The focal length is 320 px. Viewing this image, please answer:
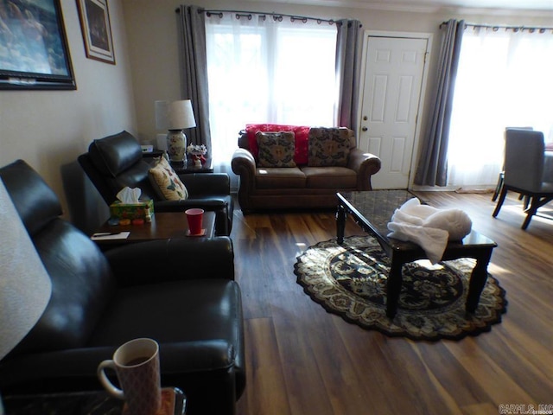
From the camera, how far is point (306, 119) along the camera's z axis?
4352 mm

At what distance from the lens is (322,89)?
425cm

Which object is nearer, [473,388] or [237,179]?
[473,388]

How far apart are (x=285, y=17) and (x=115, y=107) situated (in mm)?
2251

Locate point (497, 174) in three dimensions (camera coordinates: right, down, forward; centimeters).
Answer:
(326, -49, 477)

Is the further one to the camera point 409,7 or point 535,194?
point 409,7

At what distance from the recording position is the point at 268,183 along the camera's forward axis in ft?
11.6

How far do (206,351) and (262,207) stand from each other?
278 cm

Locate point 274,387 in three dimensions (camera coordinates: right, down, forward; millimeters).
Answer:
(-10, 838, 1501)

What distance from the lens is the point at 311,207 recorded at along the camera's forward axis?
3693 millimetres

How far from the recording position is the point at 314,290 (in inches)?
87.4

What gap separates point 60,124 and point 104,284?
1.27 metres

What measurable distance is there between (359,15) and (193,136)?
256 cm

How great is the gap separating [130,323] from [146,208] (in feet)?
2.64

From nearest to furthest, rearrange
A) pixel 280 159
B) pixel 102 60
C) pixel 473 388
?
pixel 473 388, pixel 102 60, pixel 280 159

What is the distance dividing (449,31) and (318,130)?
2103mm

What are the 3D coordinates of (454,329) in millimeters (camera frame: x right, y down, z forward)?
(1022, 704, 1857)

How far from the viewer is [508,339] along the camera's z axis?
1.79 m

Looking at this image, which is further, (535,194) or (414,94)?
(414,94)

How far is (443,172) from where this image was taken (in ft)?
15.0

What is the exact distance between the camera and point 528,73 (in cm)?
440

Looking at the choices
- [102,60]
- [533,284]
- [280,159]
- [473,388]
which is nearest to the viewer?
[473,388]

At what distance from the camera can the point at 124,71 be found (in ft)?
11.7
